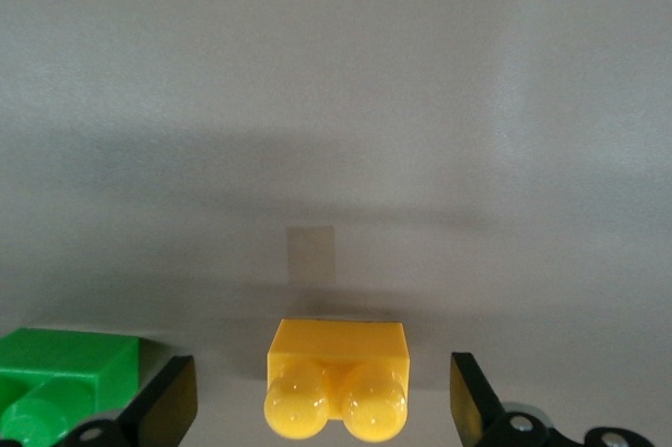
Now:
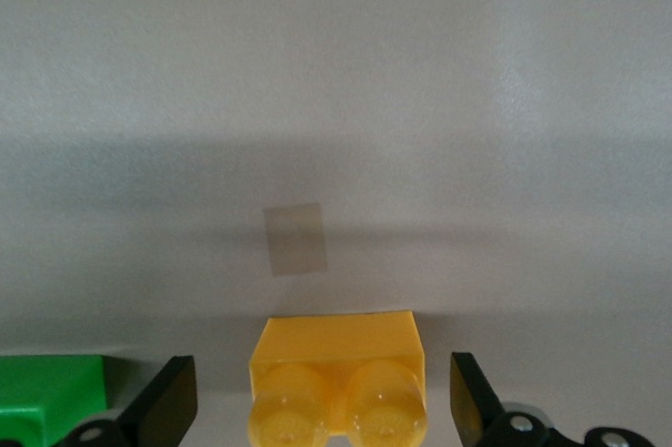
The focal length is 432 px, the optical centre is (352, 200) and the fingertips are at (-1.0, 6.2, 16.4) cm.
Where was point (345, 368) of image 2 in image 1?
[344, 365]
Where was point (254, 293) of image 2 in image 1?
[273, 296]
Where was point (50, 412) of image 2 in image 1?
[102, 380]
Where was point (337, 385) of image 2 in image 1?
[337, 379]
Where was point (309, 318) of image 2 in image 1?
[316, 322]
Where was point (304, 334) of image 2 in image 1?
[312, 334]
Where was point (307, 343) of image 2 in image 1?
[314, 342]
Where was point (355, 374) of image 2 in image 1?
[352, 371]
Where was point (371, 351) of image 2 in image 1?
[366, 353]
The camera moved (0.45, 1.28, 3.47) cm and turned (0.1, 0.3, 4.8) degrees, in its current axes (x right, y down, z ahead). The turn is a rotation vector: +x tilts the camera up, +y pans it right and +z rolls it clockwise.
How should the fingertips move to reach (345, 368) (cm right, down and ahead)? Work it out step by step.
Match in image 1: (344, 365)
Lens distortion: small
With the camera's turn undone = (344, 365) rotated by (-0.1, -0.3, -4.8) degrees = (356, 366)
Parallax in x = 356 − 345 = 11 px
Pixels from centre = 356 − 352 = 4 px
Depth = (focal length × move right − pixels from centre × move ahead) / parallax = (432 × 0.45 − 4 × 3.47) / 11 = (194.4 − 13.88) / 11 = 180.52 / 11 = 16.4 cm
Right of the camera = (x − centre x) × depth / focal length = (345 − 352) × 16.4 / 432 = -0.3 cm
Down from the camera = (y − centre y) × depth / focal length = (368 − 200) × 16.4 / 432 = 6.4 cm
Offset = (right, down, depth) − fingertips = (-0.3, 6.4, 16.4) − (-1.0, 6.2, 16.4) = (0.7, 0.2, 0.0) cm
Is that point where the fingertips would close? yes
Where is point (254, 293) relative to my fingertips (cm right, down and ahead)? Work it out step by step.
Match in image 1: (273, 296)
Lens distortion: small
With the camera's turn undone = (273, 296) rotated by (-0.1, -0.3, -4.8) degrees = (279, 303)
Parallax in x = 279 − 254 = 25 px
Pixels from centre = 279 − 352 = -73 px
Depth = (focal length × move right − pixels from centre × move ahead) / parallax = (432 × 0.45 − (-73) × 3.47) / 25 = (194.4 − (-253.31)) / 25 = 447.71 / 25 = 17.9 cm
Right of the camera = (x − centre x) × depth / focal length = (254 − 352) × 17.9 / 432 = -4.1 cm
Down from the camera = (y − centre y) × depth / focal length = (293 − 200) × 17.9 / 432 = 3.9 cm
Offset = (right, down, depth) − fingertips = (-4.1, 3.9, 17.9) − (-1.0, 6.2, 16.4) = (-3.1, -2.3, 1.5) cm
Is that point where the fingertips would close? no
